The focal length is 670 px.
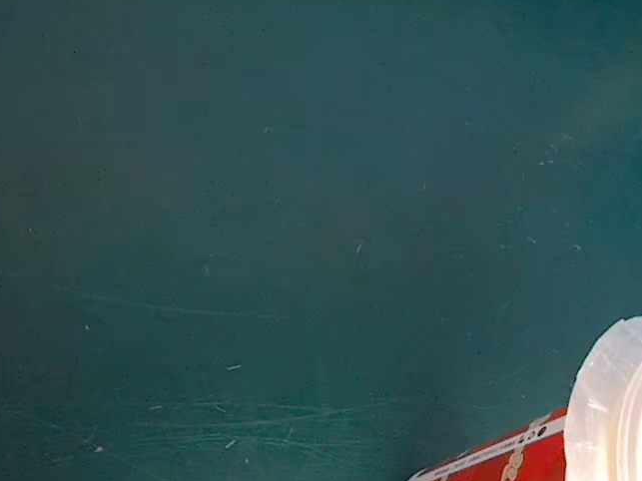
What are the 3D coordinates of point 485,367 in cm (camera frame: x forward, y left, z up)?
(38.5, -9.5, -6.9)

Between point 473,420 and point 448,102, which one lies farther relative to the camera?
point 448,102

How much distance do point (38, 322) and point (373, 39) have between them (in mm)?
233

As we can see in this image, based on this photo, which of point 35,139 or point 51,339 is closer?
point 51,339

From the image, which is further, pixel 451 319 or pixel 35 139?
pixel 451 319

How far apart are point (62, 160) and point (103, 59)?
5.1cm

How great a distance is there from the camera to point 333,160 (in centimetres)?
39.3

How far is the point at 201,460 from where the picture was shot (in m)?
0.312

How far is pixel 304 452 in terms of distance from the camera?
1.078ft

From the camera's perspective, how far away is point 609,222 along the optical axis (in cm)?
46.8

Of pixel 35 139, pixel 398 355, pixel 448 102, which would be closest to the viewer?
pixel 35 139

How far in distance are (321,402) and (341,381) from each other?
0.016m

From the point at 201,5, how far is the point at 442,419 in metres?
0.226

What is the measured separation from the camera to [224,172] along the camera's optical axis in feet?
1.202

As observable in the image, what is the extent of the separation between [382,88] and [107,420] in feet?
0.746

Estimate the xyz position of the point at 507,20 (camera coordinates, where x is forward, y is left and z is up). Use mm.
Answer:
(485, -129, 136)

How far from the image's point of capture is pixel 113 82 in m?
0.362

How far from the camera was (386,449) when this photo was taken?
344 millimetres

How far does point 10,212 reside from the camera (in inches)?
12.80

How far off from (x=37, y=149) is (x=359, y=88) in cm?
16.3

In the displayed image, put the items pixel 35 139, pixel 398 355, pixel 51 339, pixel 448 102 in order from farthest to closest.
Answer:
pixel 448 102 → pixel 398 355 → pixel 35 139 → pixel 51 339

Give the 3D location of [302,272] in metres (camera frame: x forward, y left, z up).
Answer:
(0.362, 0.007, -0.018)

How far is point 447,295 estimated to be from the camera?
391 mm
